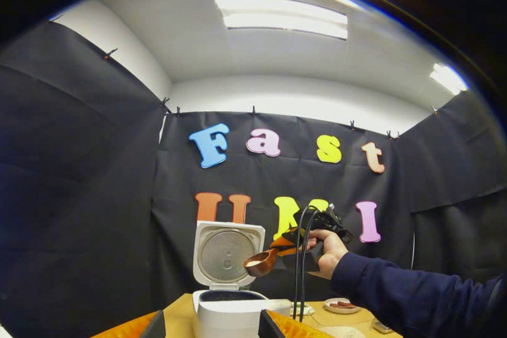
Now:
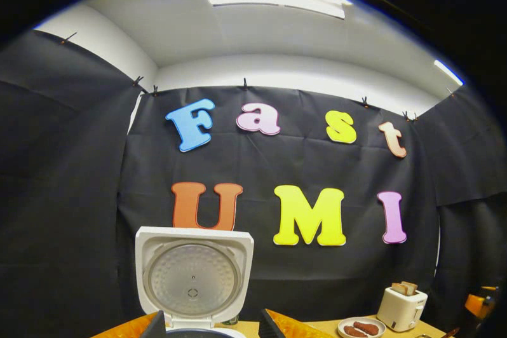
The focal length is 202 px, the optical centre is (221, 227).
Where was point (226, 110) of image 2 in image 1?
[238, 134]
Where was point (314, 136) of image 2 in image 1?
[307, 158]
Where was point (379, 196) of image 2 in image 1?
[357, 205]
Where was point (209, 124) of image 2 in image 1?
[224, 146]
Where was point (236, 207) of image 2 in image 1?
[245, 213]
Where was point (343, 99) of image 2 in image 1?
[333, 123]
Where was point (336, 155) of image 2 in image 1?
[323, 173]
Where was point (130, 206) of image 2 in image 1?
[161, 210]
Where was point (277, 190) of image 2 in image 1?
[277, 201]
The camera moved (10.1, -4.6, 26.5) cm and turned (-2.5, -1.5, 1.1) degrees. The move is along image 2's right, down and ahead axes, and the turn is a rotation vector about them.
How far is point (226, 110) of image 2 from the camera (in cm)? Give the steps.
Match in image 1: (238, 134)
Lens distortion: too large to triangulate
Depth ~ 90.7 cm
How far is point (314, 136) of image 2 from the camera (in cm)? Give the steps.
Match in image 1: (307, 158)
Lens distortion: too large to triangulate
Depth ~ 83.7 cm
